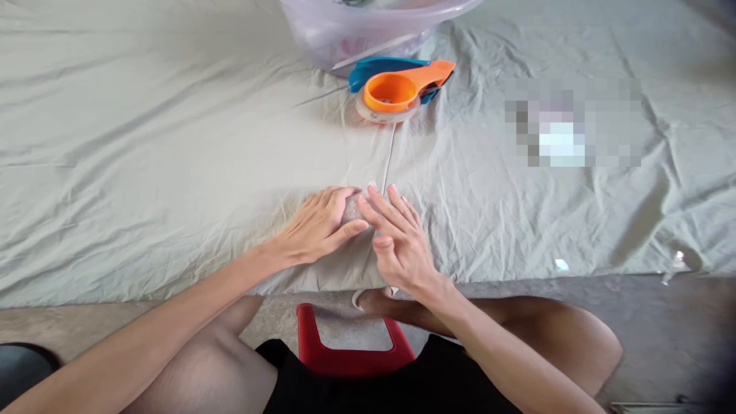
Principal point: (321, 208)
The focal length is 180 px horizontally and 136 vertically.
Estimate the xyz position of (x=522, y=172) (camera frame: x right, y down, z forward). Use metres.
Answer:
(0.352, -0.083, 0.318)

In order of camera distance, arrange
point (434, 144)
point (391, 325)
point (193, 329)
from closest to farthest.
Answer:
point (193, 329) < point (434, 144) < point (391, 325)

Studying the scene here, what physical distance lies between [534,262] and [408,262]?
0.269m

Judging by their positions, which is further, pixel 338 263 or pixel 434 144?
pixel 434 144

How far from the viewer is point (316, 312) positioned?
2.391 ft

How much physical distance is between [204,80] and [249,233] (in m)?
0.359

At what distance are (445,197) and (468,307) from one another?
0.667 ft

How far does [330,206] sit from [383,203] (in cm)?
6.6

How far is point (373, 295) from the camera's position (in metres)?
0.651

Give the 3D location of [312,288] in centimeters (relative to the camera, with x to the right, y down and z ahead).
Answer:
(-1.4, 15.8, 26.8)

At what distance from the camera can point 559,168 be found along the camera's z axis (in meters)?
0.320

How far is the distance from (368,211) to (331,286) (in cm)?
16.0

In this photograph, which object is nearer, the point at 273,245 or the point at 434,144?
the point at 273,245

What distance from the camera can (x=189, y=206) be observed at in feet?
0.927

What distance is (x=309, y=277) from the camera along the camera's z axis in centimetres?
26.8

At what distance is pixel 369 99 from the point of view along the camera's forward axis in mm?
277

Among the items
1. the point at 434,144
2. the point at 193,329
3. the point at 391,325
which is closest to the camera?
the point at 193,329

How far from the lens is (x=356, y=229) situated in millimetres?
206

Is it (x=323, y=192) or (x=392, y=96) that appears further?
(x=392, y=96)

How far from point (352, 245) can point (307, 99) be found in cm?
34.4

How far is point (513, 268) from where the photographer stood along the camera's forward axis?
28.8 cm

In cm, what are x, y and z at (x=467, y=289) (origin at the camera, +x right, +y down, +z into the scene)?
(64.1, 47.2, 79.7)

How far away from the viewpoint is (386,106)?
0.278 meters
